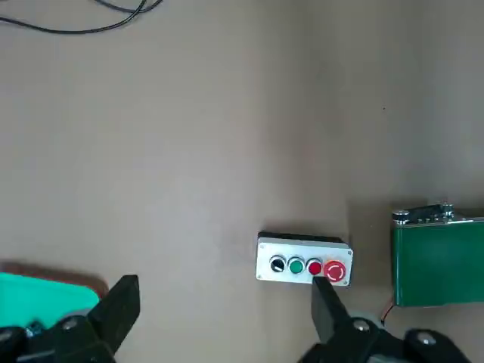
the control box at (305, 262) distance along gripper axis (cm) = 36
the control box at (305, 262) offset from gripper (L/R) (cm; count left as positive) = -11
